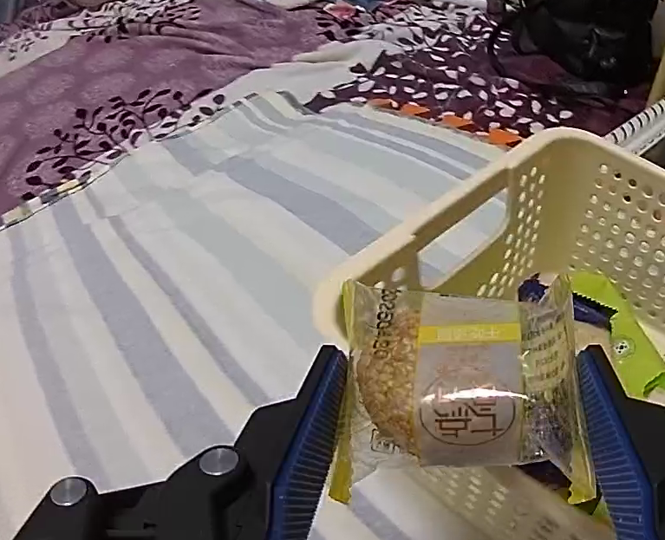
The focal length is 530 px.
**Estimate how far from the lens the spot at pixel x=192, y=287 is. I need it in cm.**
37.0 cm

**What's the camera's distance to the spot at pixel x=445, y=213? I need it in cm.**
23.4 cm

**Depth of the spot at pixel x=299, y=281 from the viewer? I need it in cm.**
35.7 cm

**Depth-wise, which is further back, the spot at pixel x=619, y=342 or the spot at pixel x=148, y=445?**
The spot at pixel x=148, y=445

